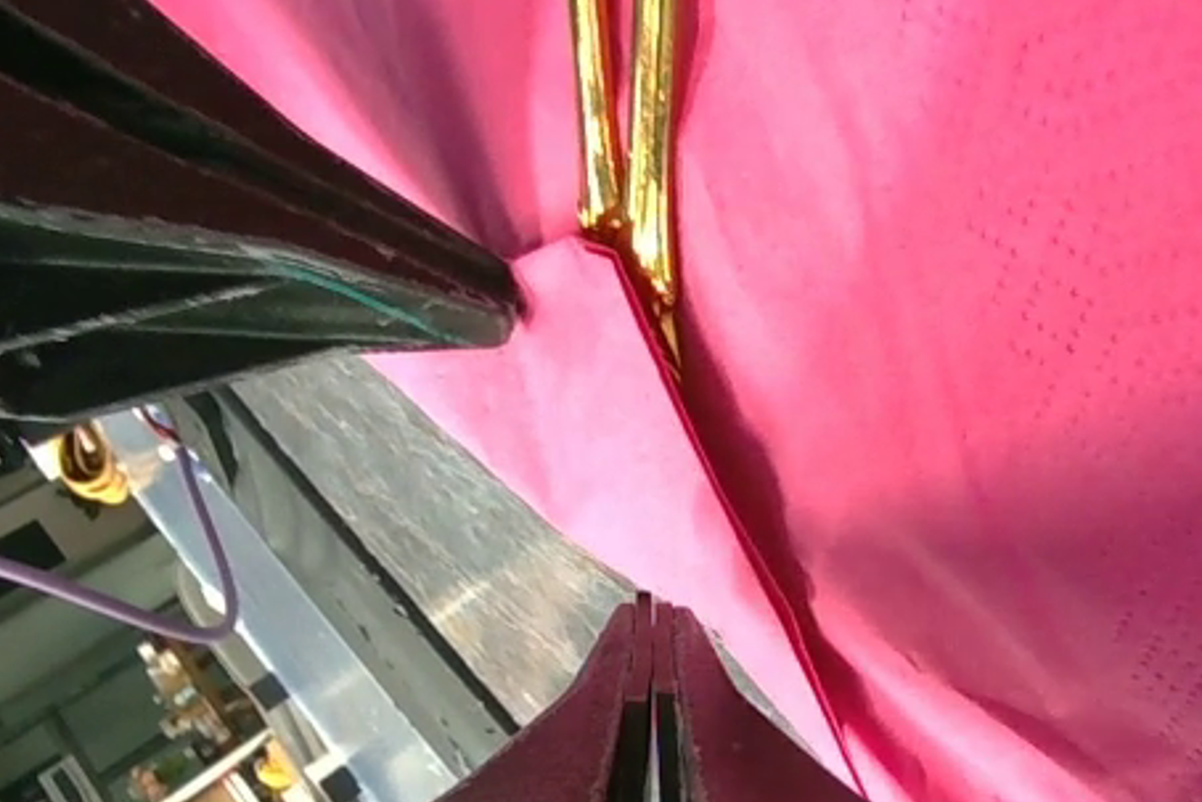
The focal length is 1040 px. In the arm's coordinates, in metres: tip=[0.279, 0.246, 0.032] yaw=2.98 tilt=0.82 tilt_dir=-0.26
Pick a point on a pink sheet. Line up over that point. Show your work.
Pink sheet: pixel (1076, 467)
Where the gripper would land: (724, 575)
Offset right in the picture ~ 0.042 m
Offset up in the picture ~ 0.052 m
Picture right, in the arm's axes = (cos(yaw), sin(yaw)) = (cos(2.98), sin(2.98)) = (-0.987, 0.161)
Picture up, in the arm's axes = (-sin(yaw), cos(yaw)) = (-0.161, -0.987)
Move = offset right * picture right + offset up * picture up = 0.042 * (-0.987, 0.161) + 0.052 * (-0.161, -0.987) = (-0.050, -0.045) m
Target = tip + move = (0.279, 0.246) + (-0.050, -0.045) = (0.229, 0.201) m
Length of the move = sqrt((-0.050)**2 + (-0.045)**2) = 0.067 m
Lined up before the move (within 0.02 m)? 0.067 >= 0.02, so no
